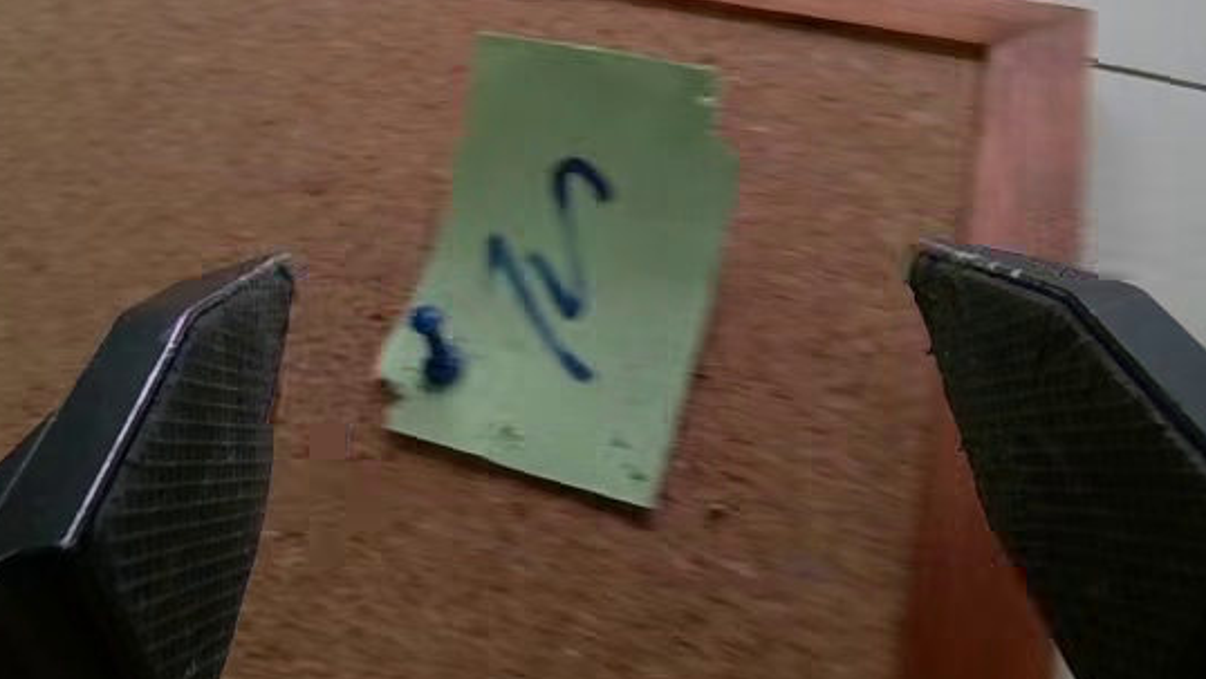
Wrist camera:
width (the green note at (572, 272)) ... 50 mm
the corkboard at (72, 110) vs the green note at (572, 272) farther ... The corkboard
